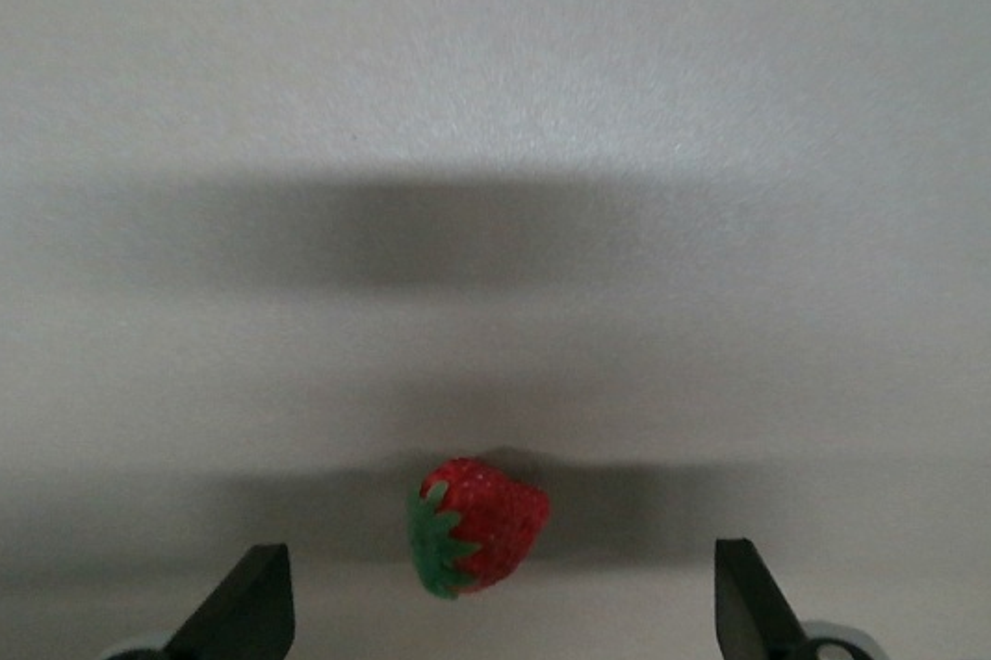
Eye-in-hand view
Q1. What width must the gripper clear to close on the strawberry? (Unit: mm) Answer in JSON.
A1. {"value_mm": 31}

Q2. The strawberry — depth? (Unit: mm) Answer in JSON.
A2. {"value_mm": 172}

